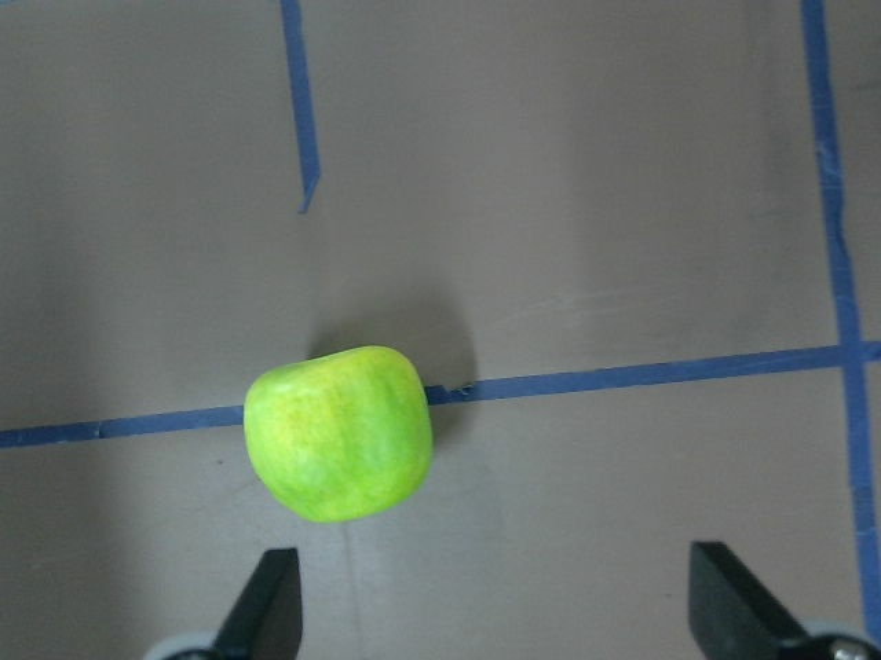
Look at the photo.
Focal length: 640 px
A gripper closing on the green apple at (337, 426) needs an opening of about 8 centimeters.
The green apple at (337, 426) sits 26 centimeters from the camera.
